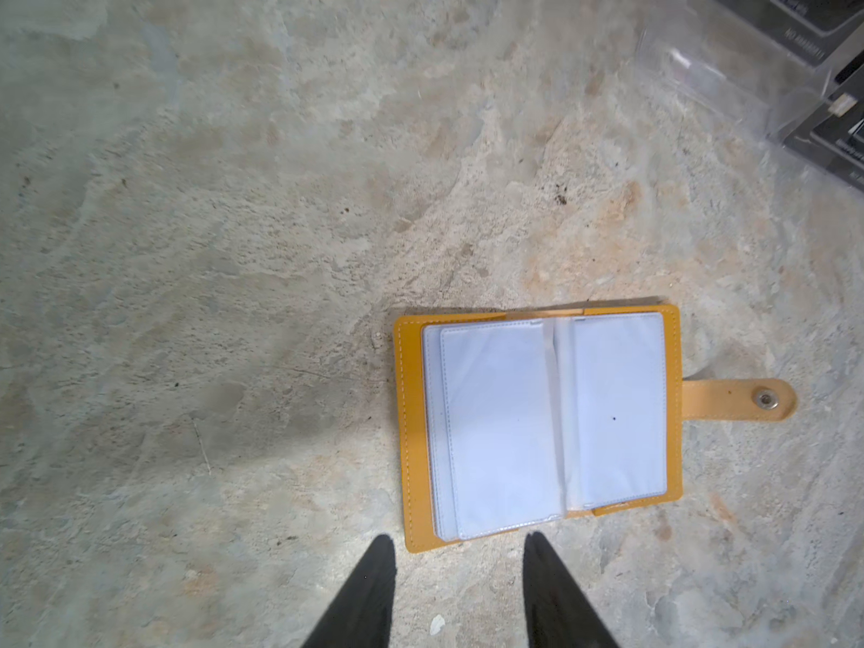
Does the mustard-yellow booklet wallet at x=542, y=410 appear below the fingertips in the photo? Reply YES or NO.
NO.
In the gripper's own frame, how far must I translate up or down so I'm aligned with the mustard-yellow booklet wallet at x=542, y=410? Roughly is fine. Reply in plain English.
You'd move 3 centimeters down.
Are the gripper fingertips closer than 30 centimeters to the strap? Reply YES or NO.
YES
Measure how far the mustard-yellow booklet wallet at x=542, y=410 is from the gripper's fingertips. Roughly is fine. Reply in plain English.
About 10 centimeters from the mustard-yellow booklet wallet.
